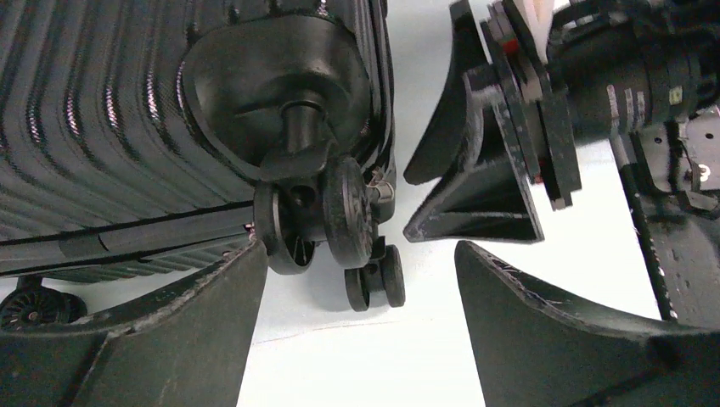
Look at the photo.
What is the forward (approach-axis) distance from the jaw tips to the corner wheel? Answer in inches. Approx. 0.3 inches.
Give the horizontal offset in the image from the fingertips to the corner wheel. Answer in inches. Left: 0.5 inches.
